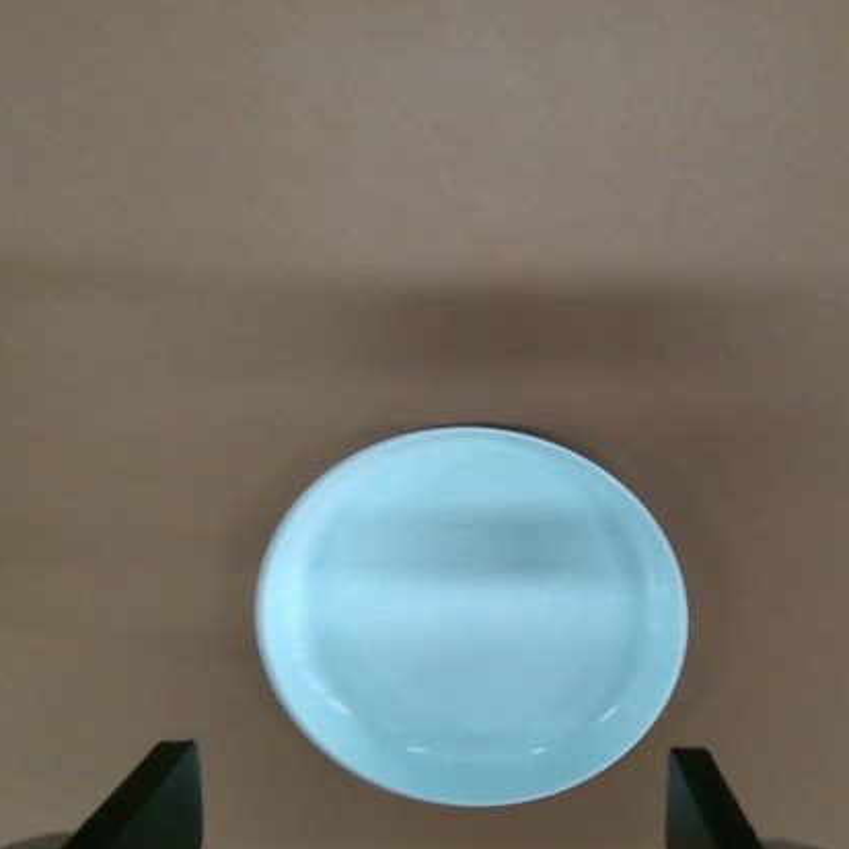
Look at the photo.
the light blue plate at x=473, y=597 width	18.0 centimetres
